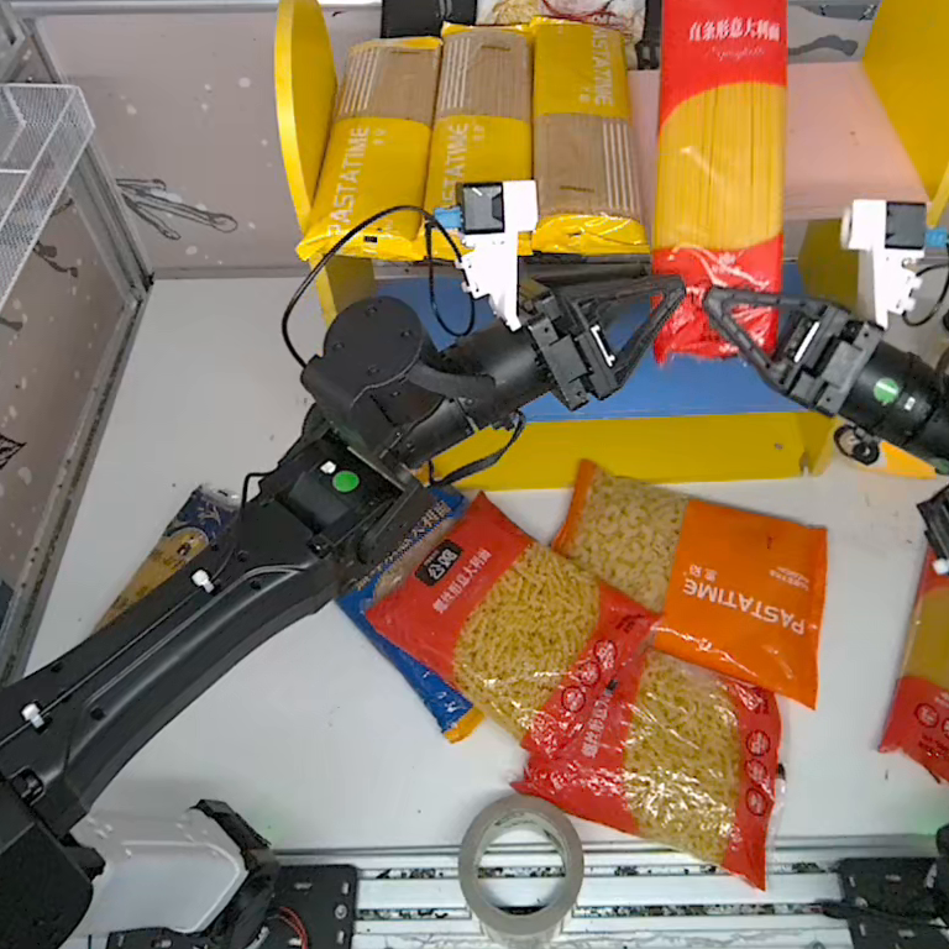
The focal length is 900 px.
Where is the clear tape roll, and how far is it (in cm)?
(538, 807), 76.4 cm
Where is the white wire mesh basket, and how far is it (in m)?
(0, 182), 0.901 m
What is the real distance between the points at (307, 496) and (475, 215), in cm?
19.4
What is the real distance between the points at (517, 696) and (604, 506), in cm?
22.9
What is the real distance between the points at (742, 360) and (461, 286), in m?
0.195
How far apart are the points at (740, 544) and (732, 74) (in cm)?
51.8
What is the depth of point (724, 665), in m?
0.863
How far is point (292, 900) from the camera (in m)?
0.749
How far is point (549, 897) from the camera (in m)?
0.760
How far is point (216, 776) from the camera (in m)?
0.828
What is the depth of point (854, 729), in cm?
84.1
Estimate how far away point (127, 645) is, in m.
0.448
